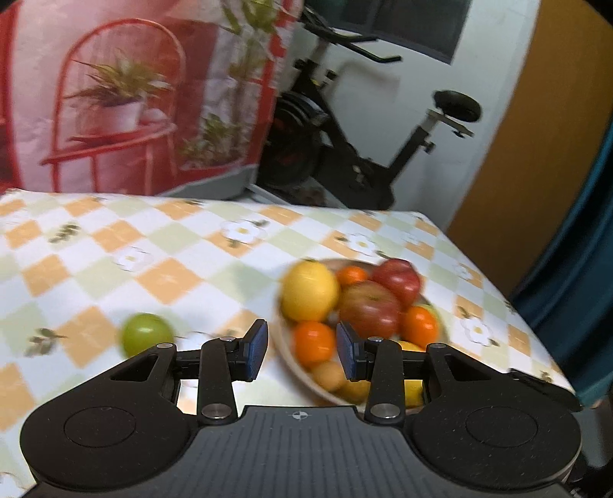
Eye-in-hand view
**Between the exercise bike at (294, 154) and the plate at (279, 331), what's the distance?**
117.5 centimeters.

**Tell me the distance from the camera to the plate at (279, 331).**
24.4 centimeters.

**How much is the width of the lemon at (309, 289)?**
5.3 centimeters.

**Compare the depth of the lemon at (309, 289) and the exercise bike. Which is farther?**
The exercise bike.

